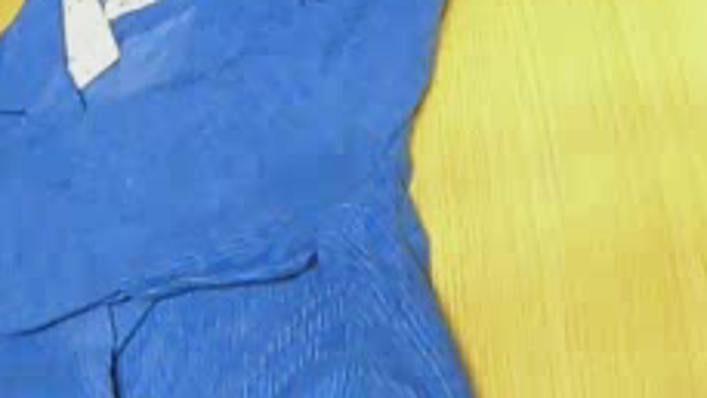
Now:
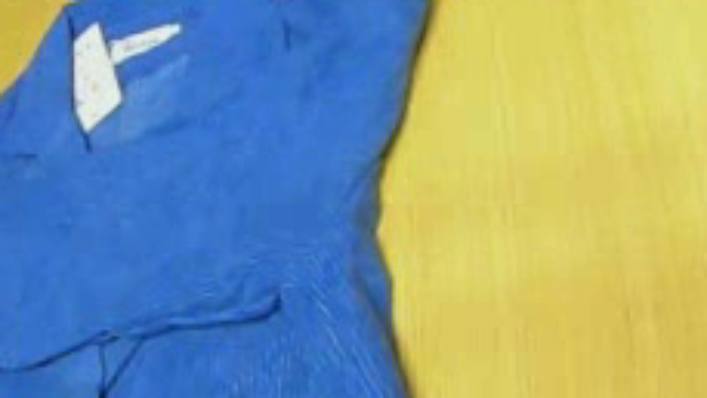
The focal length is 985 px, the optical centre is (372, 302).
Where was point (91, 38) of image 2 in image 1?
out of view
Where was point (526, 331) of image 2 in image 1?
[571, 288]
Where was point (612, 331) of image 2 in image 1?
[659, 288]
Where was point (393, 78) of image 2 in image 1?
[423, 36]
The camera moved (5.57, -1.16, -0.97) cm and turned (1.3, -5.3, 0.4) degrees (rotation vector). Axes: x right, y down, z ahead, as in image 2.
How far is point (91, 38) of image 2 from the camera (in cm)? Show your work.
In image 1: out of view, so can't triangulate
Estimated depth ≈ 62.7 cm
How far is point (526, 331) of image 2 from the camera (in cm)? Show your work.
In image 1: (571, 288)
Lens distortion: small
With the camera's turn undone = (571, 288) rotated by (-1.3, 5.3, -0.4) degrees = (668, 309)
Parallax in x = 668 − 526 = 142 px
Pixels from centre = 668 − 372 = 296 px
Depth = (focal length × move right − pixels from centre × move ahead) ÷ parallax = (985 × 5.57 − 296 × (-0.97)) ÷ 142 = (5486.45 − (-287.12)) ÷ 142 = 5773.57 ÷ 142 = 40.7 cm
